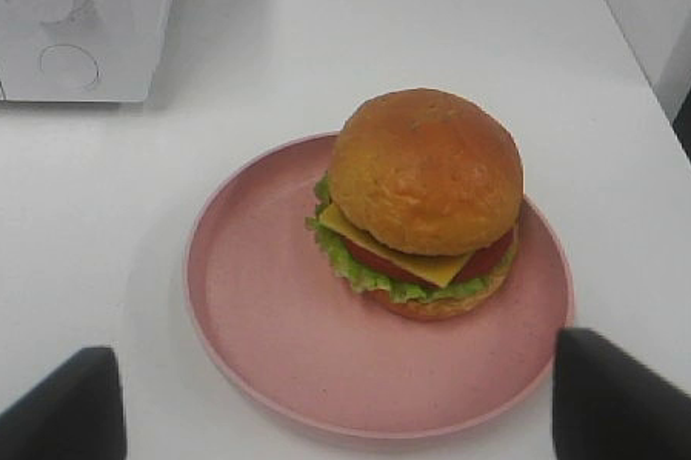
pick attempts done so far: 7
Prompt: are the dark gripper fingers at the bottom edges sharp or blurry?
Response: blurry

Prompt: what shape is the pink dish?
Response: round

Prompt: What's the minimum gripper opening that fits around the burger at x=422, y=194? (in cm)
Response: About 10.6 centimeters

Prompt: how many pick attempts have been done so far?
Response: 7 pick attempts have been done so far.

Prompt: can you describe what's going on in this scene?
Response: a burger with lettuce and a yellow cheese slice sits on a pink plate on a white surface. two dark gripper fingers poke in at the bottom corners, and part of a light grey object shows at the top left.

